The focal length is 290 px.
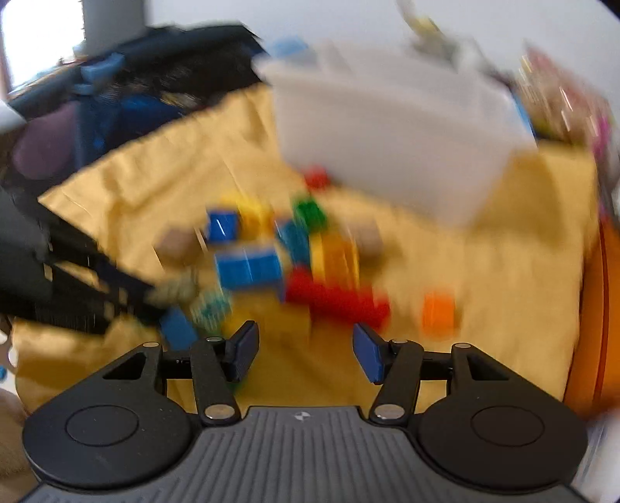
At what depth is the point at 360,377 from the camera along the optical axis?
0.611 ft

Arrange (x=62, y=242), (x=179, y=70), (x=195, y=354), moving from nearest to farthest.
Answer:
(x=195, y=354), (x=62, y=242), (x=179, y=70)

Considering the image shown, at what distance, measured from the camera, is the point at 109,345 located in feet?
0.597

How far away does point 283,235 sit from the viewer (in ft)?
0.817

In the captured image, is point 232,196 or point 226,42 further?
point 226,42

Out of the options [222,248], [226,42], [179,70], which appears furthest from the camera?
[179,70]

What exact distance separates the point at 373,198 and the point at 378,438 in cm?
28.6

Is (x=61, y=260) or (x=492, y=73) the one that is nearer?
(x=61, y=260)

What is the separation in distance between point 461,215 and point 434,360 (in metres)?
0.222

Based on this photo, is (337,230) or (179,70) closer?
(337,230)

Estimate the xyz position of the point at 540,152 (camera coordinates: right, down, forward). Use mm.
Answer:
(361, -172, 320)

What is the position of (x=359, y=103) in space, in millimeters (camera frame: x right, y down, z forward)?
(43, -138, 222)

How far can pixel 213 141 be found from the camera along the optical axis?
371 millimetres

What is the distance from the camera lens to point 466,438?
42mm

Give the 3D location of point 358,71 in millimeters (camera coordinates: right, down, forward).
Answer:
(69, -265, 336)

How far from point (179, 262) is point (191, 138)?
25.7 cm

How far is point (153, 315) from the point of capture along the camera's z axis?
0.187m

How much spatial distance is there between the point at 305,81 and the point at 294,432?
0.255 m

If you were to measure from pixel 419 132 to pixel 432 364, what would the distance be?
201 millimetres

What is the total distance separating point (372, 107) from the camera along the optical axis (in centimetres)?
22.0

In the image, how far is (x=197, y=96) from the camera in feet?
2.910

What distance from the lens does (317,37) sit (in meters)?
0.784

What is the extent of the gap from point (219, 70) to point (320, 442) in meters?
1.222
